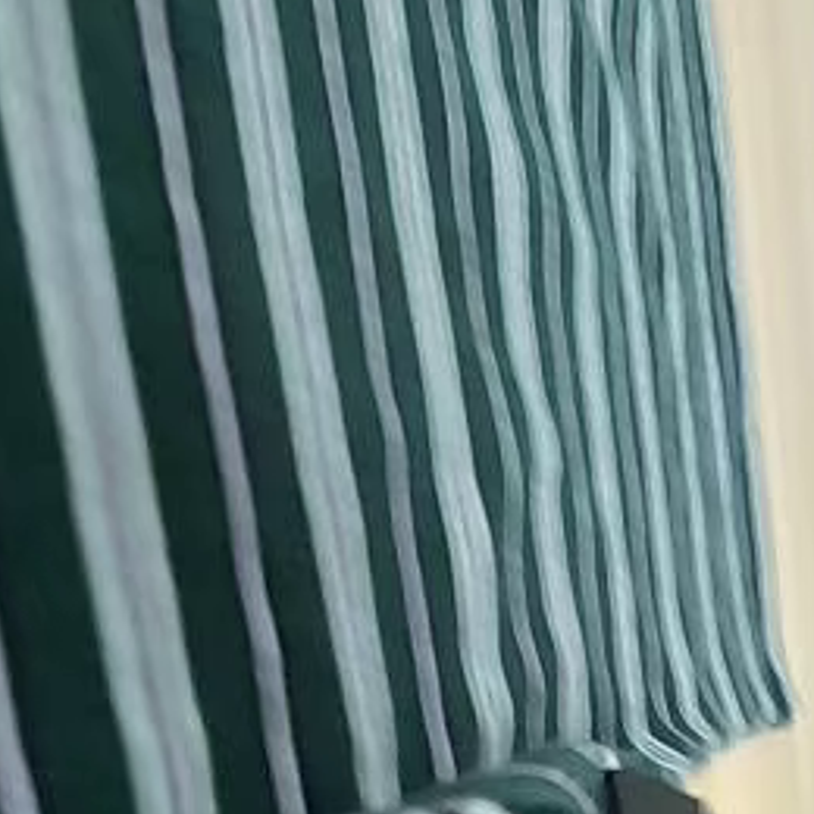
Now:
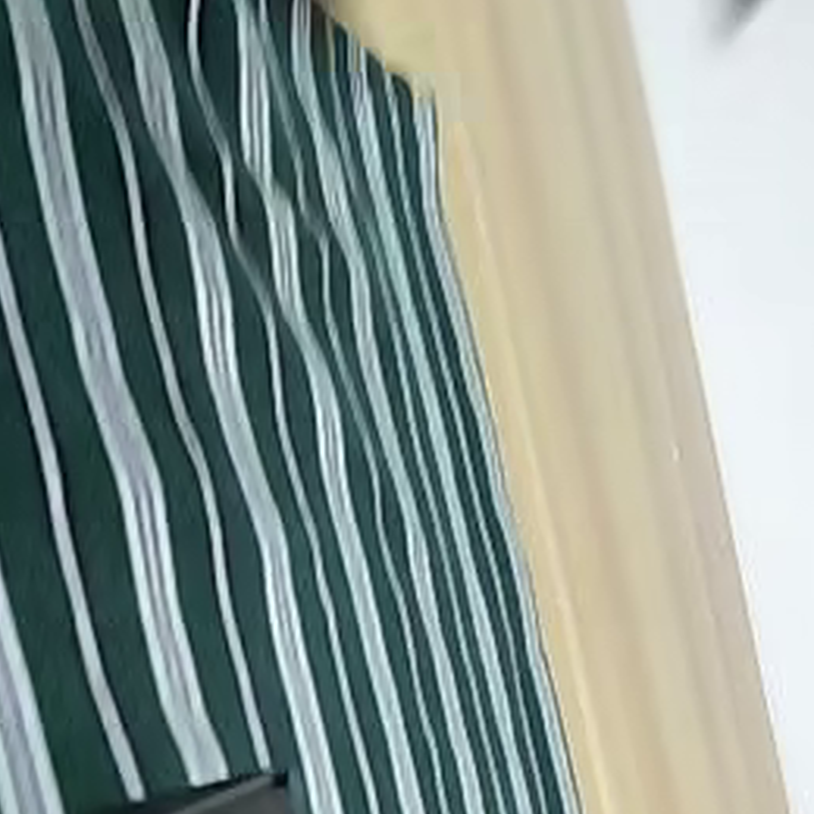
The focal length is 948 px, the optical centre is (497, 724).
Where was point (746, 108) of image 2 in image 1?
out of view
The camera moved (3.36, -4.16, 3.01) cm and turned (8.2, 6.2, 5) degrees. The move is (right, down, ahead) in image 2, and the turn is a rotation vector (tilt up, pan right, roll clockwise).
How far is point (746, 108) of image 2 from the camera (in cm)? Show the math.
Same point in image 1: out of view, so can't triangulate
Depth: about 61.2 cm
